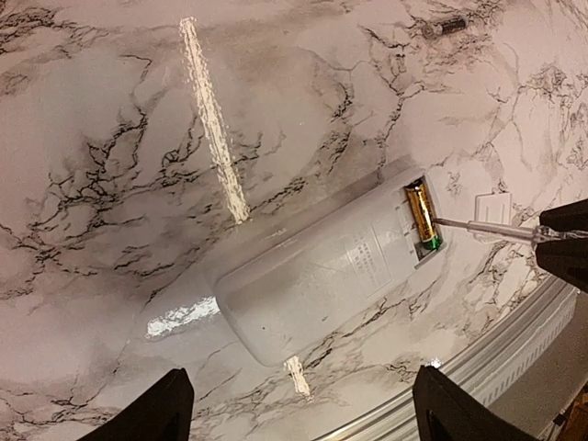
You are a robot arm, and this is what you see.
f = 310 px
Question: Guess how far the spot at [332, 163] is from the lens. (Unit: cm) Round it. Leave out the unit.
Answer: 16

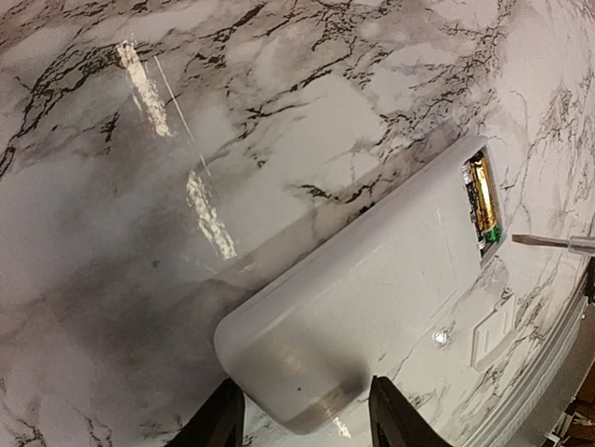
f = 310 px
Question: Guess how far the spot at [431, 317] is from the lens. (Unit: cm) Round it. Leave out the unit.
Answer: 11

